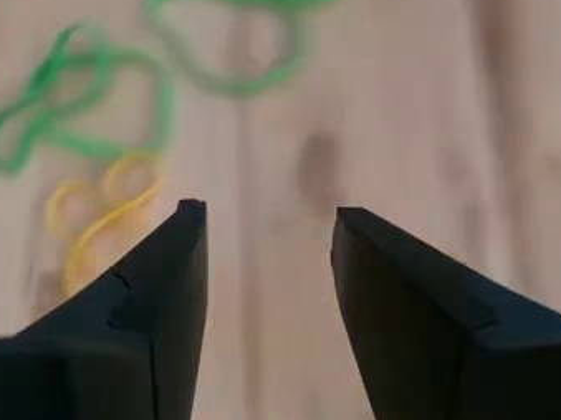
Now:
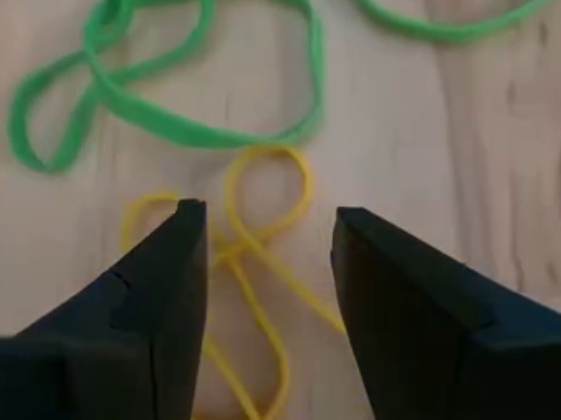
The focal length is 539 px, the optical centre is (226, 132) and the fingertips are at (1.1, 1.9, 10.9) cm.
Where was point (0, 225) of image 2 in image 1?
out of view
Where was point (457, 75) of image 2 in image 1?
[242, 111]
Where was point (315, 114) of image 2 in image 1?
[165, 135]
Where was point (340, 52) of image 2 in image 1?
[179, 98]
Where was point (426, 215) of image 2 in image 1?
[223, 194]
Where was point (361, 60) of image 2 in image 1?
[191, 103]
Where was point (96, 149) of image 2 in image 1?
[36, 160]
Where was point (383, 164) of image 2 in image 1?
[201, 165]
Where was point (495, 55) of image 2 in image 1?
[264, 100]
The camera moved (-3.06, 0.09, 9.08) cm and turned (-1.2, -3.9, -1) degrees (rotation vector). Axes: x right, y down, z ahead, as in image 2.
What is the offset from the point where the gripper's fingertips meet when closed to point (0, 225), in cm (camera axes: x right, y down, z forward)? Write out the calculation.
Same point in image 1: out of view, so can't triangulate
Estimated depth ≈ 13.5 cm
Right of the camera = (x - centre x) · depth / focal length = (0 - 226) · 13.5 / 539 = -5.7 cm
Down from the camera = (y - centre y) · depth / focal length = (225 - 132) · 13.5 / 539 = 2.3 cm
From the fingertips = (right, down, depth) - fingertips = (-5.7, 2.3, 13.5) - (1.1, 1.9, 10.9) = (-6.8, 0.4, 2.6) cm
Would the fingertips close on that exact spot? no
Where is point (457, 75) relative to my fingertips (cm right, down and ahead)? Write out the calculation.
Same point in image 1: (242, 111)
Lens distortion: small
Corrected for the turn = (242, 111) rotated by (1.2, 3.9, 1) degrees = (279, 100)
Parallax in x = 279 - 457 = -178 px
Pixels from centre = 279 - 226 = 53 px
Depth = (focal length · move right - pixels from centre · move ahead) / parallax = (539 · (-3.06) - 53 · 9.08) / (-178) = (-1649.34 - 481.24) / (-178) = -2130.58 / (-178) = 12.0 cm
Right of the camera = (x - centre x) · depth / focal length = (457 - 226) · 12.0 / 539 = 5.1 cm
Down from the camera = (y - centre y) · depth / focal length = (75 - 132) · 12.0 / 539 = -1.3 cm
From the fingertips = (right, down, depth) - fingertips = (5.1, -1.3, 12.0) - (1.1, 1.9, 10.9) = (4.0, -3.2, 1.1) cm
Would the fingertips close on that exact spot? no
